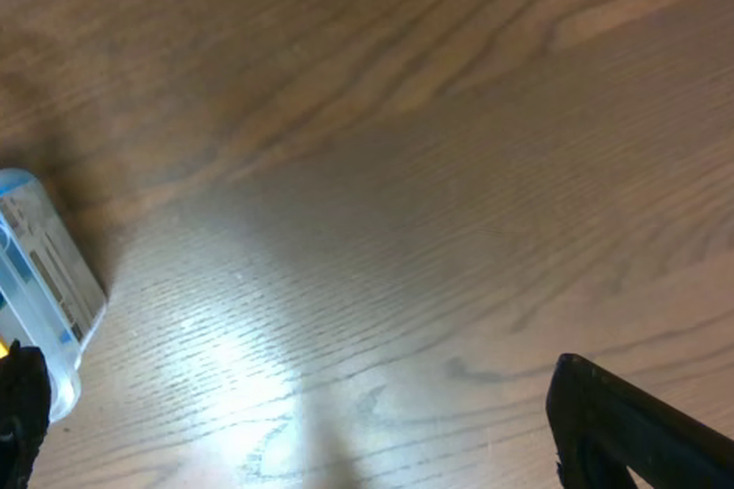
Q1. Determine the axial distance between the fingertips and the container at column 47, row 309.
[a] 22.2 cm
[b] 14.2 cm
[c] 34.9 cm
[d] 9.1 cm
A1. b

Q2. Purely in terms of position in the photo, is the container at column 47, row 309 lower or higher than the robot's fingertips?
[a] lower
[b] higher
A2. b

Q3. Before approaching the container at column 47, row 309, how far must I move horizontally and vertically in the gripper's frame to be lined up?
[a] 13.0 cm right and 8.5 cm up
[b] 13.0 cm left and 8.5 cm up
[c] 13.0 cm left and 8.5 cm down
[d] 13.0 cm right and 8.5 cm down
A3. c

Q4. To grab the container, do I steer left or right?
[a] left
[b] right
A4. a

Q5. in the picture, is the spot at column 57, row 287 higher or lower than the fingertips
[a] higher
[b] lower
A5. a

